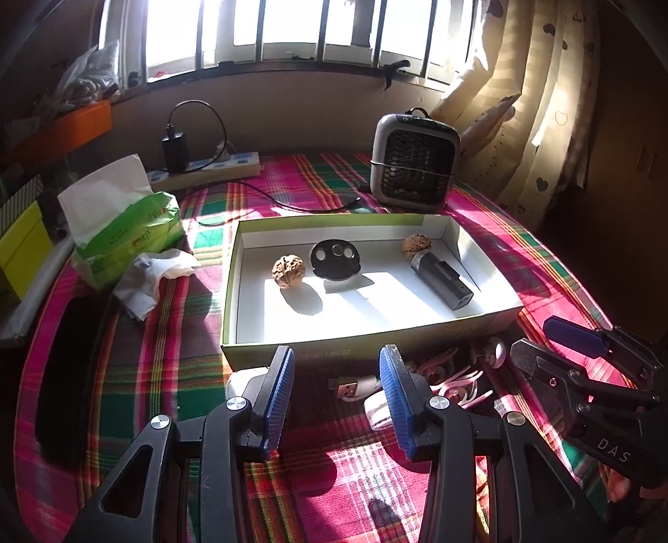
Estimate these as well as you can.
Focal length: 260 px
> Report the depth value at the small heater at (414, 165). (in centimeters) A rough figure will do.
32 cm
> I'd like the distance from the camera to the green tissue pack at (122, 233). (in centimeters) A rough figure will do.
22 cm
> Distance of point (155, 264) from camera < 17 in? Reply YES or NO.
YES
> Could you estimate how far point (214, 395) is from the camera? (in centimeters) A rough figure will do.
15 cm
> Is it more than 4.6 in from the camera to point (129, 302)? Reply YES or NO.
YES
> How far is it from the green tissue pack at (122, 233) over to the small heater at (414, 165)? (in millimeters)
366 mm
